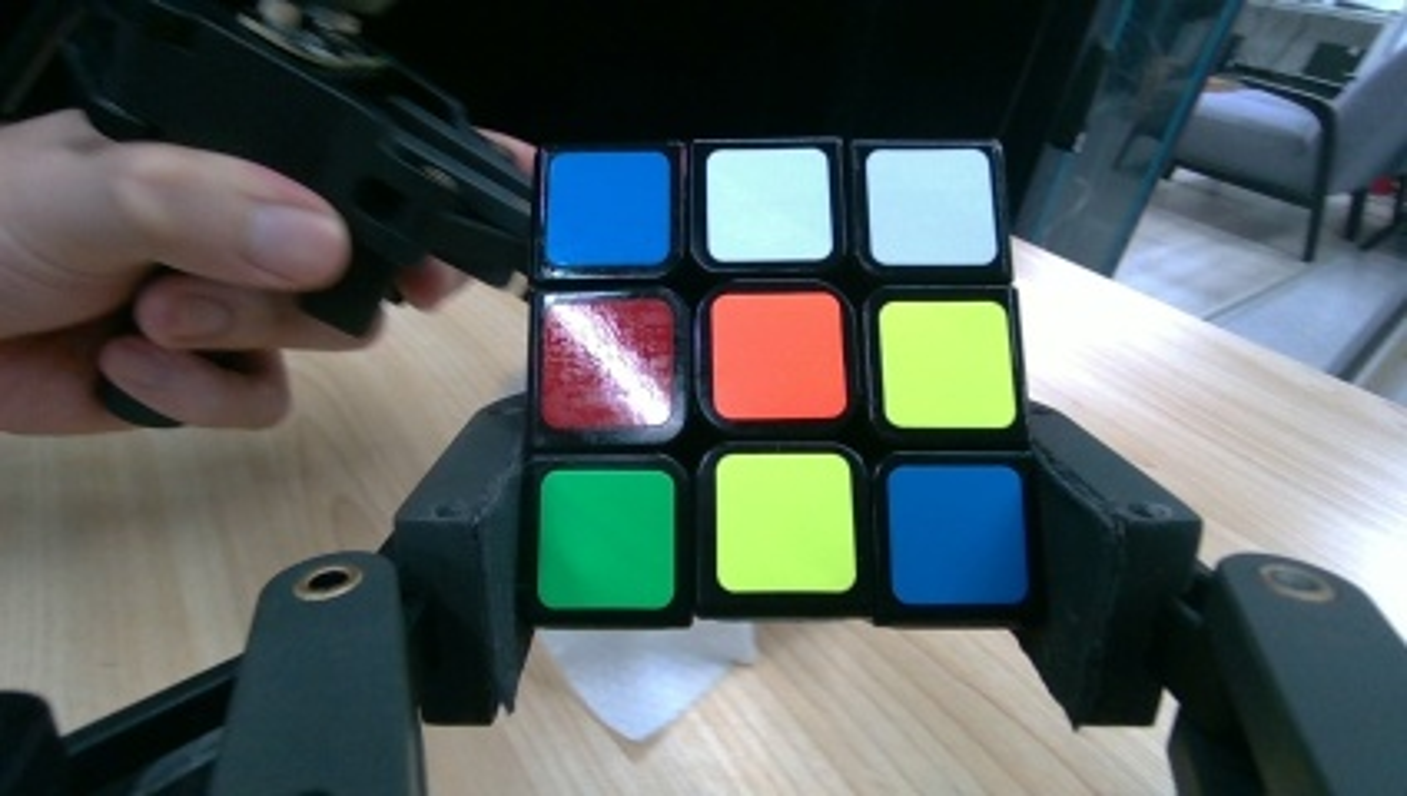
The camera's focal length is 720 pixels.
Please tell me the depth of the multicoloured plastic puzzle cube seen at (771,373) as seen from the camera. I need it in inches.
3 inches
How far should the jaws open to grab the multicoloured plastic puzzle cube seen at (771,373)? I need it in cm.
6 centimetres
